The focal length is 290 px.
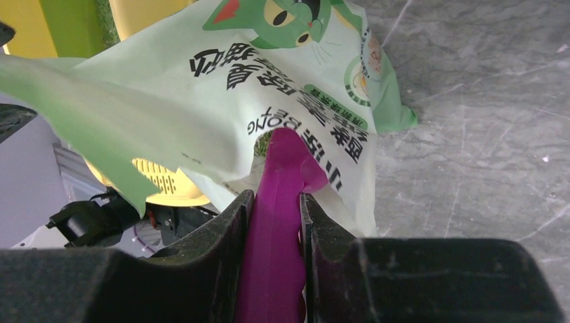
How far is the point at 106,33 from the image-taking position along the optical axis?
443 millimetres

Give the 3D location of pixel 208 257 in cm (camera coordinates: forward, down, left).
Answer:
(6.7, 2.2, 1.9)

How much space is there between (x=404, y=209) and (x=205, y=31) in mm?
279

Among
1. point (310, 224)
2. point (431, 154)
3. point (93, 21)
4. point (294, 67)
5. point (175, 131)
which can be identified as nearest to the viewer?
point (310, 224)

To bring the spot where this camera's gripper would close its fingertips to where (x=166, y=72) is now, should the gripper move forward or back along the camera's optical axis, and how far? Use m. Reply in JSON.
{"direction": "forward", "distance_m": 0.050}

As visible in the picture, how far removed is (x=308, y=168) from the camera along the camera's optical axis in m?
0.16

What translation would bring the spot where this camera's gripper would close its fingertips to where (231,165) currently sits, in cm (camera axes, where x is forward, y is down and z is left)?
(0.9, -1.6, 2.6)

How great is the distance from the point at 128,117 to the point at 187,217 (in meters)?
0.40

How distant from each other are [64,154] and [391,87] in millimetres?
741

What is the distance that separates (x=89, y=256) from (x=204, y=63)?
0.630 ft

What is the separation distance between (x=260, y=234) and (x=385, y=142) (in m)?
0.25

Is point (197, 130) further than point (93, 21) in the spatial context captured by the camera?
No

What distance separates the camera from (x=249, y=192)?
0.14 m

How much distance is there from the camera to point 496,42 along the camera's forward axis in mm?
251

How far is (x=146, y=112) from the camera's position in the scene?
0.567 feet

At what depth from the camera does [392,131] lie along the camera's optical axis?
1.042 feet

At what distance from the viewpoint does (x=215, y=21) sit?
21.3 centimetres

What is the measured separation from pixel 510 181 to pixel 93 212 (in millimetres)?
585

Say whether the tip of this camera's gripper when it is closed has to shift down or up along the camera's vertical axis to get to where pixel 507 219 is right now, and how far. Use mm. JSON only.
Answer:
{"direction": "down", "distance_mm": 41}

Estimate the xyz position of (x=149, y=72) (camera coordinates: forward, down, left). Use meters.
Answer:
(0.195, -0.059, 0.095)

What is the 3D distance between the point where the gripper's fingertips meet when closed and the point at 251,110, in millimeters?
47

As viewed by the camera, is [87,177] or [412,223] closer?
[412,223]

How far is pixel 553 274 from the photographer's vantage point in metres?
0.29

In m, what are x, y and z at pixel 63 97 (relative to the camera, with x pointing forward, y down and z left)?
(0.150, -0.032, 0.118)

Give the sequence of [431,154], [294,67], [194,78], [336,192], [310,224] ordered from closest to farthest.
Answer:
[310,224] < [336,192] < [194,78] < [294,67] < [431,154]

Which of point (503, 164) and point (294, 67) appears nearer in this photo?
point (294, 67)

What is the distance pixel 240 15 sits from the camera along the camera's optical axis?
0.716ft
